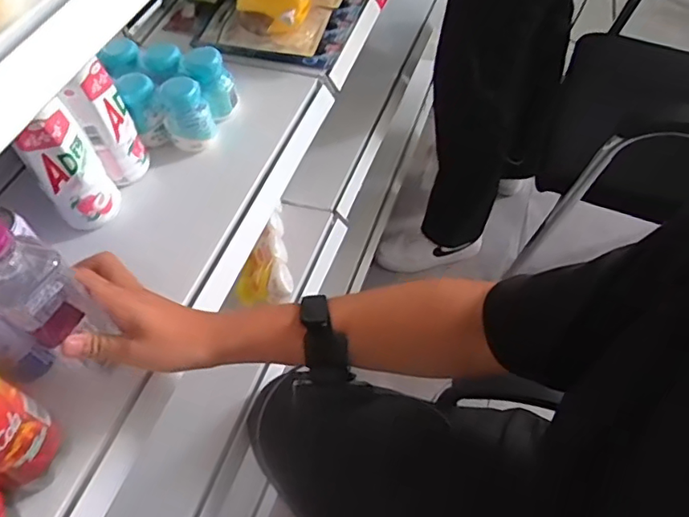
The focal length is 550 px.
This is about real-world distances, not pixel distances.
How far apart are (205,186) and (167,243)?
8.3 centimetres

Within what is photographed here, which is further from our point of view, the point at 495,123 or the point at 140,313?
the point at 495,123

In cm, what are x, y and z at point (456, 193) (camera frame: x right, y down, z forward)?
(25.8, -15.1, 127.6)

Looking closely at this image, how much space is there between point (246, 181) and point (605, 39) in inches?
34.81

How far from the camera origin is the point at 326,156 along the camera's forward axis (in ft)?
3.376

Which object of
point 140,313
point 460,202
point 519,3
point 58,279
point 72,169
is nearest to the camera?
point 58,279

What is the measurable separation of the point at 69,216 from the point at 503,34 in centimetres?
79.9

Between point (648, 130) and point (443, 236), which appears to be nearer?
point (648, 130)

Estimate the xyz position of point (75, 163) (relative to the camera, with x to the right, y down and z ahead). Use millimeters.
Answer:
(-262, -92, 538)

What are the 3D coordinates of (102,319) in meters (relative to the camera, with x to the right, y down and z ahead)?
(-0.195, 0.049, 0.447)

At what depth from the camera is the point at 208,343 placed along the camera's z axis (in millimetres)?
447

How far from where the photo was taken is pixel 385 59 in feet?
5.286

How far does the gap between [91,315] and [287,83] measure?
444 mm

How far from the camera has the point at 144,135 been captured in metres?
0.649

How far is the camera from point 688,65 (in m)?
1.084

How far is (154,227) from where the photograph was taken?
0.647 metres

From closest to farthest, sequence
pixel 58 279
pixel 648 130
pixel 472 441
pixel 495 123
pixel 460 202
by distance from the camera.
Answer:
1. pixel 58 279
2. pixel 472 441
3. pixel 648 130
4. pixel 495 123
5. pixel 460 202

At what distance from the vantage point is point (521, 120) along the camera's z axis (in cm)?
115.4

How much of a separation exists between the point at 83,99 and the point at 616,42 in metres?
1.048

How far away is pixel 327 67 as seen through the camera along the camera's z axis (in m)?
0.749

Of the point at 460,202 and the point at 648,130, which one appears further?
the point at 460,202

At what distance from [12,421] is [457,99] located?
97.0cm

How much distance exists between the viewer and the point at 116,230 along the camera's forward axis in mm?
625
